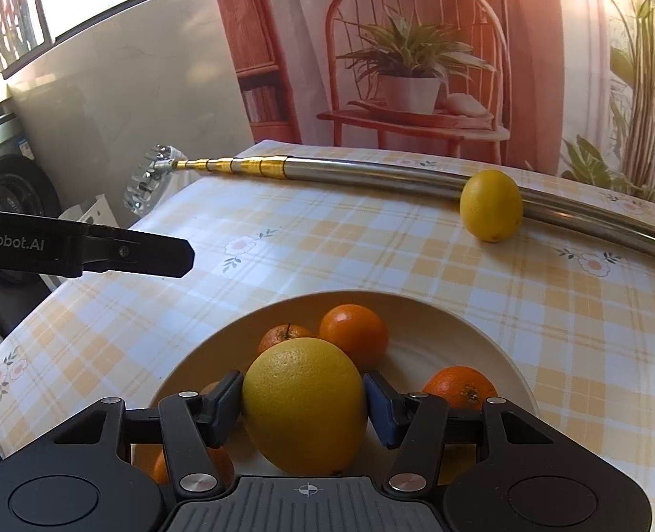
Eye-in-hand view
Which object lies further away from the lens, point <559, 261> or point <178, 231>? point <178, 231>
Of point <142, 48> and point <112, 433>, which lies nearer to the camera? point <112, 433>
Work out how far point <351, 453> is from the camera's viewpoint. 4.4in
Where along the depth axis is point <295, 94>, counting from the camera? 33.6in
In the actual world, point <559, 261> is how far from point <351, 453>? 9.5in
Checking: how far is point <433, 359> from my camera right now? 7.4in
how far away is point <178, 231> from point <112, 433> 13.9in
